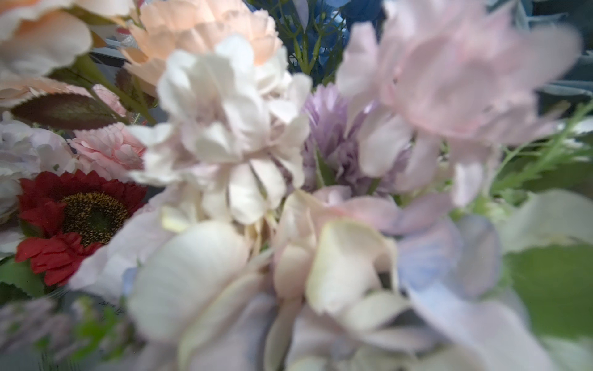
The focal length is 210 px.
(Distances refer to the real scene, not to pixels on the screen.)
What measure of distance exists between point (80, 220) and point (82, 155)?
60 millimetres

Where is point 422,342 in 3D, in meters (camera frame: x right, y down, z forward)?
(0.031, 0.036, 0.051)

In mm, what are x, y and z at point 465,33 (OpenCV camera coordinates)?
(42, -35, 51)

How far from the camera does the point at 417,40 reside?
0.175 ft

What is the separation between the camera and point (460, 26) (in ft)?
0.168

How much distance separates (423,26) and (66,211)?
23.9 centimetres

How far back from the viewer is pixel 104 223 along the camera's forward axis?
0.580 feet

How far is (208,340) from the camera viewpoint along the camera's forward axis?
5.7 centimetres

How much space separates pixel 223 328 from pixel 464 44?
9.4cm

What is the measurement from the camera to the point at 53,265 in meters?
0.134

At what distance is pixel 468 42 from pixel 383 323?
0.070 metres

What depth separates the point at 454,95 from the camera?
2.05 inches

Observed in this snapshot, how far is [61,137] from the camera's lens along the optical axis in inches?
7.29

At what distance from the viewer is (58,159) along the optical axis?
172 millimetres
